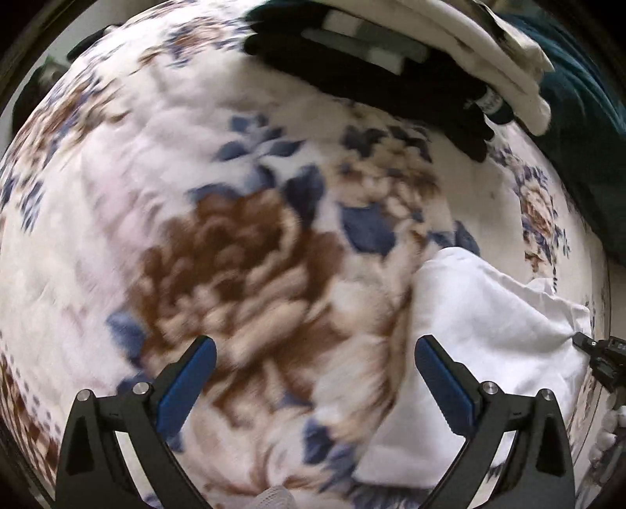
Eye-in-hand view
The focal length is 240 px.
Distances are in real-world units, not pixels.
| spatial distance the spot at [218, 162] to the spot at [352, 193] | 11.1cm |
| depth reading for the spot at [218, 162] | 16.7cm |
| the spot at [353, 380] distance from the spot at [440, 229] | 15.1cm |
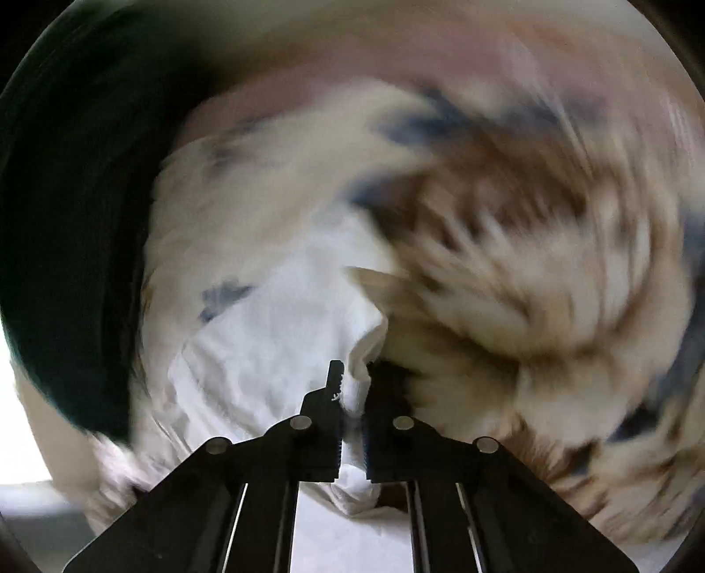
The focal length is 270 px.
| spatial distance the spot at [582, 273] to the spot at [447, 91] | 11.4cm |
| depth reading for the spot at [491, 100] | 9.6cm |
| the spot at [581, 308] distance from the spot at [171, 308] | 26.9cm |
